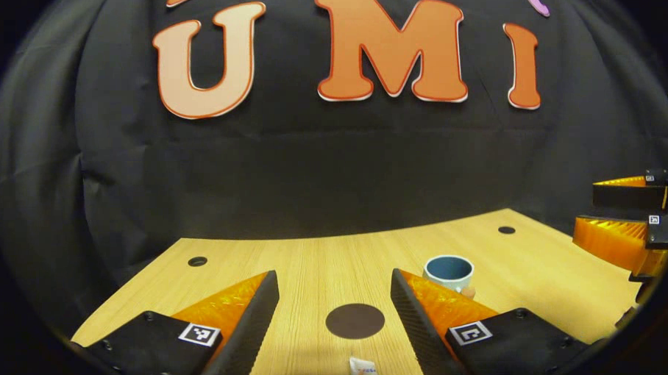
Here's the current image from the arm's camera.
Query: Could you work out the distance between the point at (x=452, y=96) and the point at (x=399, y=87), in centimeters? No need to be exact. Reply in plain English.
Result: The point at (x=452, y=96) and the point at (x=399, y=87) sit about 15 cm from each other.
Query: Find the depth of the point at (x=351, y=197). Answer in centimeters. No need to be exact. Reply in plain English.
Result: Measured from the camera, the point at (x=351, y=197) is 57 cm away.
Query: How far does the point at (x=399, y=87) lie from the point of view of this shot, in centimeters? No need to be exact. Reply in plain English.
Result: The distance from the camera to the point at (x=399, y=87) is 46 cm.
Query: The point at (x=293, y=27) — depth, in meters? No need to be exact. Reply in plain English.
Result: The point at (x=293, y=27) is at a depth of 0.39 m.
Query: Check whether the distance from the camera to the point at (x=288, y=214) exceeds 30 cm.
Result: Yes
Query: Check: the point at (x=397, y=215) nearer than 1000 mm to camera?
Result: Yes
